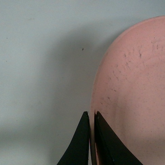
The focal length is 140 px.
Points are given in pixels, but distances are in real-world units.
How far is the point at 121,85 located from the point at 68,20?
101 millimetres

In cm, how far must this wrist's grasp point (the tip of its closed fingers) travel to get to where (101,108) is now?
2.1

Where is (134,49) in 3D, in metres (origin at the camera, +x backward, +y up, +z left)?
(-0.140, 0.033, -0.052)

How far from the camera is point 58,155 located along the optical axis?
118 millimetres

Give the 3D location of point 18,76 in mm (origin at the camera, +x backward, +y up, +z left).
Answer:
(-137, 6, 66)

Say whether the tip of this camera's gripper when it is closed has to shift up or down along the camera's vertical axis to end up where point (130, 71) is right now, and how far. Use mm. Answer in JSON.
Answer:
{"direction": "up", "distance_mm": 34}

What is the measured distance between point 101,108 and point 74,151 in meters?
0.059

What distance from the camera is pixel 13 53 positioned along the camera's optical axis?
0.145 meters

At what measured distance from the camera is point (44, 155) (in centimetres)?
11.7

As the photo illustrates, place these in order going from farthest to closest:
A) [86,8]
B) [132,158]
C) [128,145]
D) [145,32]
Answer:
[86,8] → [145,32] → [128,145] → [132,158]

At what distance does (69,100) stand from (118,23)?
112 millimetres

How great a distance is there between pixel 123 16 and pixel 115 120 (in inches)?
5.13

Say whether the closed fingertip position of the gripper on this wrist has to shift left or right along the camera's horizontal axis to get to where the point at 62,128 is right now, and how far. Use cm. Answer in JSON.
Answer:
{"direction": "left", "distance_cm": 2.3}

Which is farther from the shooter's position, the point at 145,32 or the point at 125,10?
the point at 125,10

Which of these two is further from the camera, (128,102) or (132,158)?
(128,102)

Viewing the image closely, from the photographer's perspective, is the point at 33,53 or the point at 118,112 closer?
the point at 118,112

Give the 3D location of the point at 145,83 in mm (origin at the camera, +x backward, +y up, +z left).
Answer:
(-139, -1, -63)

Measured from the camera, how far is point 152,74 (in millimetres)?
144

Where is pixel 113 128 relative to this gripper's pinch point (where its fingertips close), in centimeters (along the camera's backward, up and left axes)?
(-1.7, -1.6, -2.2)

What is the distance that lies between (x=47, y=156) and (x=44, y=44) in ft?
0.373

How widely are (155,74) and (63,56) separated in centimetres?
9.9

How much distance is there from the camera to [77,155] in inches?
2.44

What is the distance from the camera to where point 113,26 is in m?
0.169

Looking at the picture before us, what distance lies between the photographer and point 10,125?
12.2 centimetres

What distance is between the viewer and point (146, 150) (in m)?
0.118

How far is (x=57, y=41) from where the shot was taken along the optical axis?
15.5cm

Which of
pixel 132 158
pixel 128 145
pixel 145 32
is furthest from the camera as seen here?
pixel 145 32
